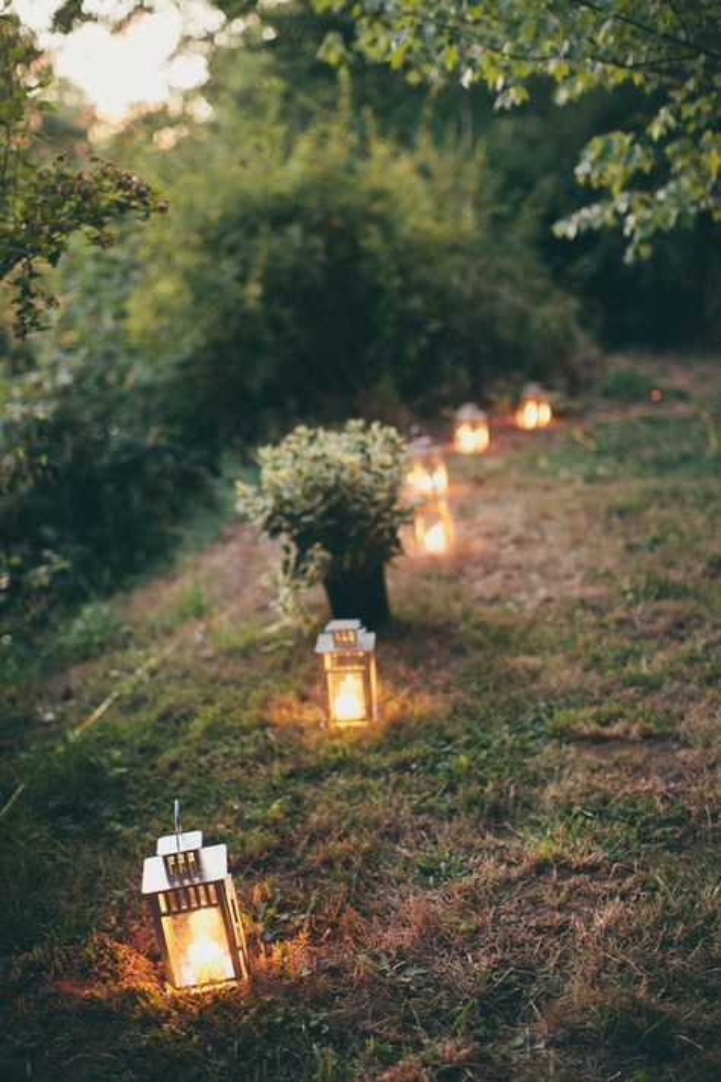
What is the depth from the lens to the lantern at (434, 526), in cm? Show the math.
Edges: (434, 497), (434, 556)
Actual size across the line of sight ~ 41.1 cm
Size in the image = 556 - 497 = 59 px
Focal length ~ 820 px
Depth = focal length * actual size / size in the image = 820 * 41.1 / 59 = 571.2 cm
